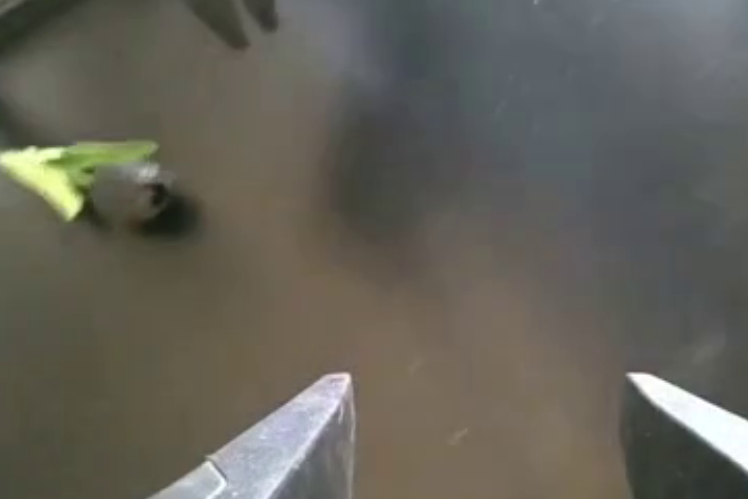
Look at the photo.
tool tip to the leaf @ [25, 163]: 42 centimetres.
